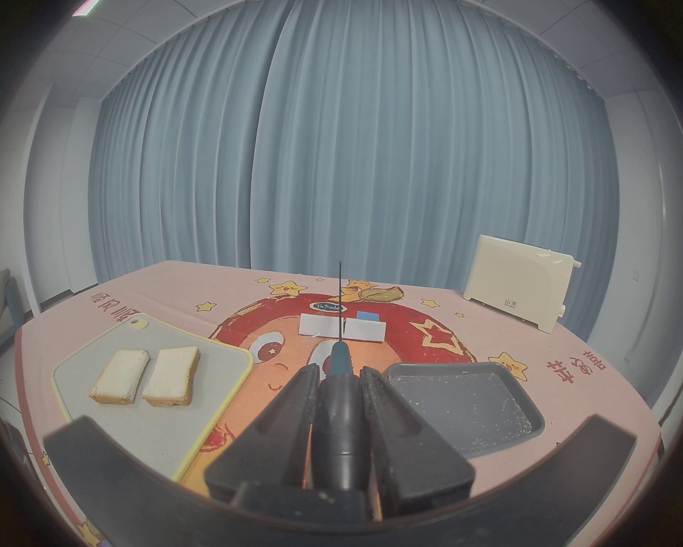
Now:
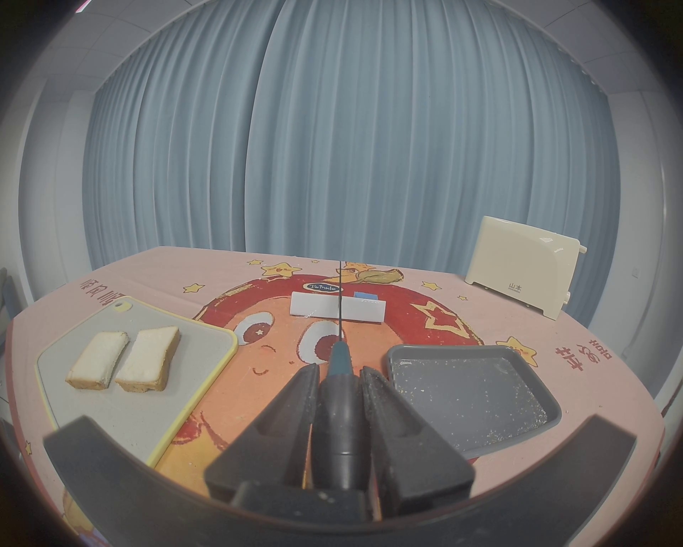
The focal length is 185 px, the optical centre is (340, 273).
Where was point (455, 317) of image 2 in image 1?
[450, 335]
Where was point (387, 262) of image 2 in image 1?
[388, 278]
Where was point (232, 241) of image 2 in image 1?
[237, 255]
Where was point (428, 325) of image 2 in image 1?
[425, 343]
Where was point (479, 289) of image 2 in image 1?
[476, 305]
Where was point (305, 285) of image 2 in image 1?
[311, 305]
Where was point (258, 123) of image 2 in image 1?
[263, 140]
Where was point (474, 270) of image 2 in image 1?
[471, 287]
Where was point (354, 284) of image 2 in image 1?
[357, 303]
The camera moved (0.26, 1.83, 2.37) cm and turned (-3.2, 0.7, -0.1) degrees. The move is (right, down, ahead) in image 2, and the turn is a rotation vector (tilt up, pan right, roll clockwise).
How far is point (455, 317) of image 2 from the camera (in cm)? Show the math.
Match in image 1: (450, 335)
Lens distortion: too large to triangulate
Depth by eye ≈ 24.3 cm
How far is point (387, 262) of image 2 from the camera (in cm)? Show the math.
Match in image 1: (388, 278)
Lens distortion: small
Without the rotation = (388, 278) rotated by (3.2, -0.7, 0.1) degrees = (386, 268)
Disparity in y = 268 − 262 = 6 px, too small to triangulate
Depth by eye ≈ 95.1 cm
